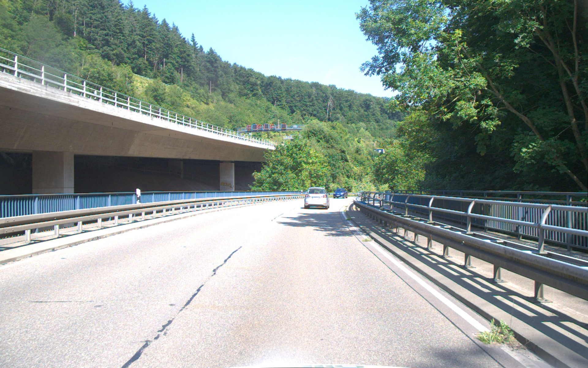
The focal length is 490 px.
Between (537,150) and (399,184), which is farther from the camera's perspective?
(399,184)

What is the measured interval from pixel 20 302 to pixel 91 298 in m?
0.83

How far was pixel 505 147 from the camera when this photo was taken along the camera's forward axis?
17343mm

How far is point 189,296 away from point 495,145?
43.7 feet

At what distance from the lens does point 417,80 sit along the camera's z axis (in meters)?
13.3

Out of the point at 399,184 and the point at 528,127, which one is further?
the point at 399,184

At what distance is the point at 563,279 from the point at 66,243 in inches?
408

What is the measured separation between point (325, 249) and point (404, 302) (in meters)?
5.79

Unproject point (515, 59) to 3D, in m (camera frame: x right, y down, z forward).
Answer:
(7.12, -3.80, 16.23)

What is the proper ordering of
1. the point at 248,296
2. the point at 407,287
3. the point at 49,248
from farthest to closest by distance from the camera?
the point at 49,248
the point at 407,287
the point at 248,296

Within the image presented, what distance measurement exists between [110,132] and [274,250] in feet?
119

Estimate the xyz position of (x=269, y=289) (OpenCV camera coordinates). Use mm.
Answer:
(-434, 1535, 7383)

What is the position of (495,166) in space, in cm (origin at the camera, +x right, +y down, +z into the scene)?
(959, -68, 2411)

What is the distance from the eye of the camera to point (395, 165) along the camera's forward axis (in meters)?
47.3

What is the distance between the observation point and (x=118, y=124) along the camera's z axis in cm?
4200

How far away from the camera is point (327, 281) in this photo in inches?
323

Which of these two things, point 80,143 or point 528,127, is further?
point 80,143

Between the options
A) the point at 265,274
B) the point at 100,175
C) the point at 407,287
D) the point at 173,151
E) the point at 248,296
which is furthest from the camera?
the point at 100,175

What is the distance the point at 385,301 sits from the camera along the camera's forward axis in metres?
6.73

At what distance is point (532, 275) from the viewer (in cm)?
586

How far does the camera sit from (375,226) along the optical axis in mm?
19476

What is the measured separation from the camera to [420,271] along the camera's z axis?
355 inches

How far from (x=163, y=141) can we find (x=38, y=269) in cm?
5028
